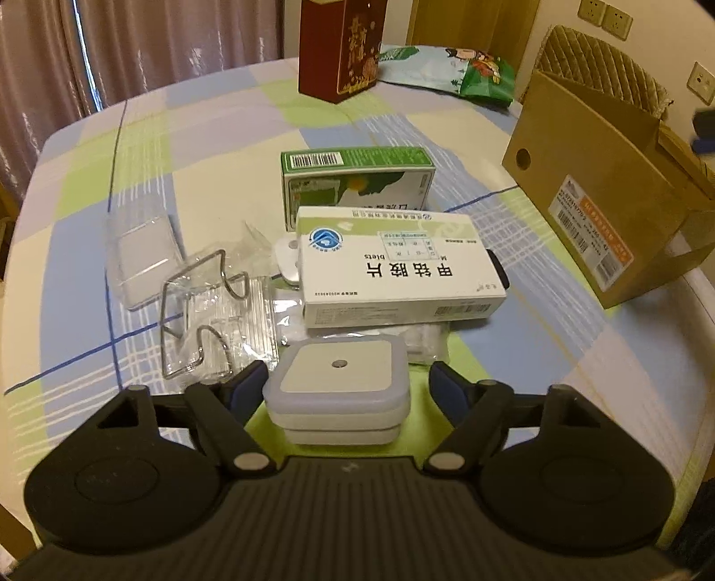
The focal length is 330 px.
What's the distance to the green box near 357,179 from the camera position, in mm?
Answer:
224 millimetres.
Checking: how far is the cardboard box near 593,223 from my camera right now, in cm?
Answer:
23 centimetres.
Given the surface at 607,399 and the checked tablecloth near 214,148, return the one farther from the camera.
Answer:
The checked tablecloth near 214,148.
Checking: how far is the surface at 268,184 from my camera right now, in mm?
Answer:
281 millimetres.
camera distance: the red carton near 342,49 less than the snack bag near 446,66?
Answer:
Yes.
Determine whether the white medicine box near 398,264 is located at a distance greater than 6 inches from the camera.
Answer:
Yes.
